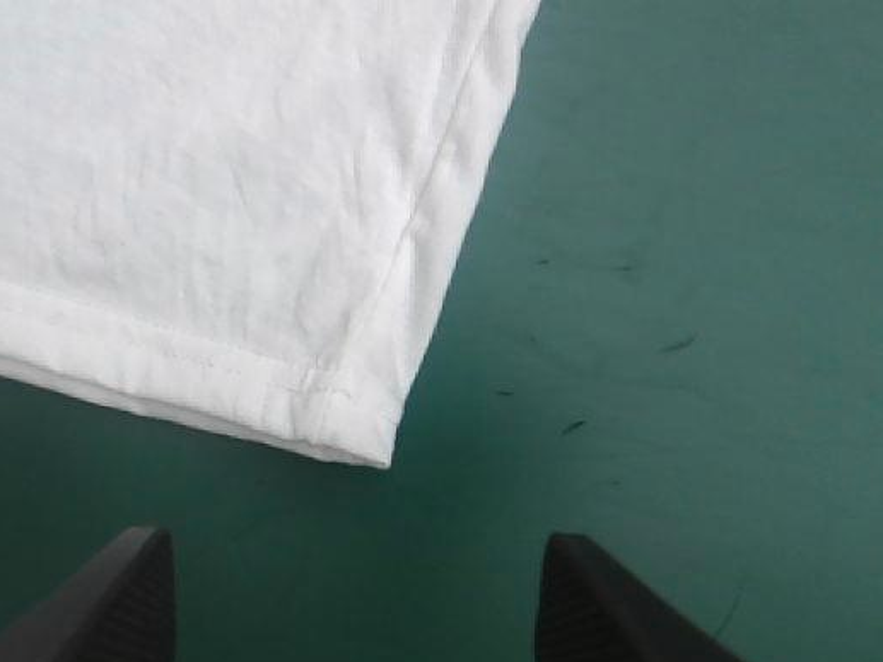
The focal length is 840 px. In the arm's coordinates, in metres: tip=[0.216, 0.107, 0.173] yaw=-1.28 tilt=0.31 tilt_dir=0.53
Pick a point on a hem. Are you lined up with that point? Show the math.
Hem: at (356, 447)
Going straight down, the gripper lands at: (380, 476)
Error right in the picture ≈ -0.006 m
Error up in the picture ≈ 0.009 m
Picture right, in the arm's axes = (cos(yaw), sin(yaw)) = (cos(-1.28), sin(-1.28)) = (0.287, -0.958)
Picture up, in the arm's axes = (-sin(yaw), cos(yaw)) = (0.958, 0.287)
Move = error right · picture right + error up · picture up = -0.006 · (0.287, -0.958) + 0.009 · (0.958, 0.287) = (0.007, 0.008) m
Goal = tip + move = (0.216, 0.107) + (0.007, 0.008) = (0.223, 0.115) m
Length of the move = √(0.007² + 0.008²) = 0.011 m
Lined up (within 0.02 m)? 0.011 < 0.02, so yes
